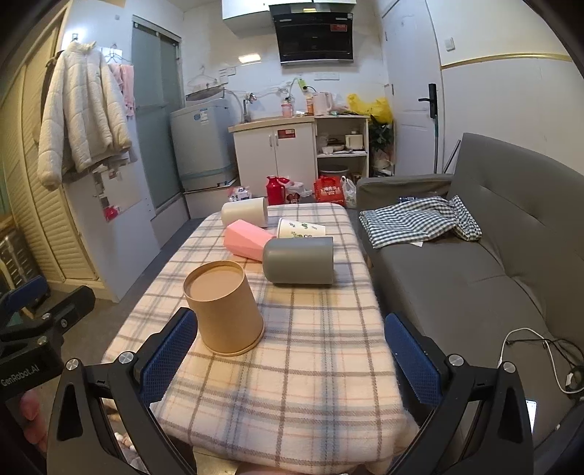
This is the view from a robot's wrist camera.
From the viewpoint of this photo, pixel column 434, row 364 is 6cm away.
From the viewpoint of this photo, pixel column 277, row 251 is 32cm away.
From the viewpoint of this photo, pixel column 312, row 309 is 30cm away.
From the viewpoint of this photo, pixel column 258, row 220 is 50cm away.
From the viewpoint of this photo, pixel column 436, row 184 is 97cm away.
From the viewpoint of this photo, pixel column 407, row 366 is 8cm away.
